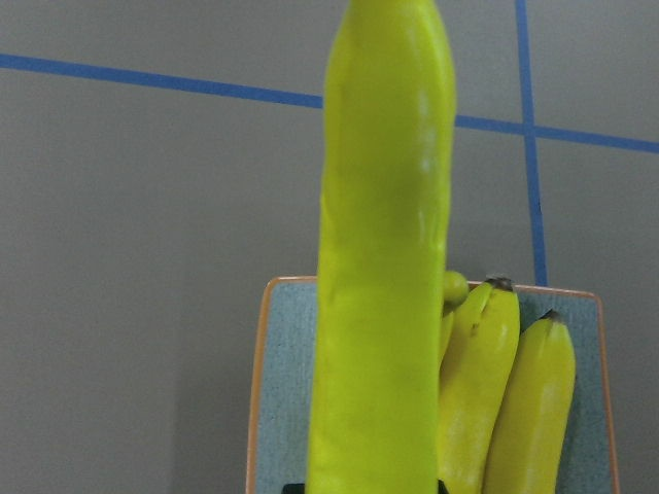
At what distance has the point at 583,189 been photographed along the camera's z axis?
0.39 meters

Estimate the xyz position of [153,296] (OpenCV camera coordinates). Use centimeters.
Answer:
(-11.4, 3.1, 31.0)

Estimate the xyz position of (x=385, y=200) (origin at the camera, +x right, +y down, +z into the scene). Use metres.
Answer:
(0.016, -0.014, 0.135)

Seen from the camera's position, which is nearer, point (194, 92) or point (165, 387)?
point (165, 387)

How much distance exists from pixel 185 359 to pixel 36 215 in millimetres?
133

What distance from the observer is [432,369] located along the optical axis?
135 mm

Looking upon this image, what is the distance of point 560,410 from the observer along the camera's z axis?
0.27 meters

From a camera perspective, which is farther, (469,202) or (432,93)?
(469,202)

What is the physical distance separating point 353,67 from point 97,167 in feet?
0.79

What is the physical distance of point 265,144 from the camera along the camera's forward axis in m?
0.34

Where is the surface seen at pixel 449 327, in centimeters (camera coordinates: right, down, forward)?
(6.6, 4.4, 26.4)

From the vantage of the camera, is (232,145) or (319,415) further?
(232,145)

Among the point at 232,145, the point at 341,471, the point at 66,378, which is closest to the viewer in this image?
the point at 341,471

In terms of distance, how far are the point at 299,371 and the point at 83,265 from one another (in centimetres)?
15.6

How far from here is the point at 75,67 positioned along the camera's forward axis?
1.075 feet

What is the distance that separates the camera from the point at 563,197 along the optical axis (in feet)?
1.26

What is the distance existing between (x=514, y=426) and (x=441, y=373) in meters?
0.05

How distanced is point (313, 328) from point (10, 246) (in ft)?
0.65

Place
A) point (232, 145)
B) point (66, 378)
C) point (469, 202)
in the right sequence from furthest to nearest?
point (469, 202), point (232, 145), point (66, 378)

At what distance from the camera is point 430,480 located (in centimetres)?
13.3

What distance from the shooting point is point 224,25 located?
35.6cm

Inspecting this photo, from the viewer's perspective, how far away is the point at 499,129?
0.39 m

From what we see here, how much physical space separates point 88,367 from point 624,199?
0.42 meters
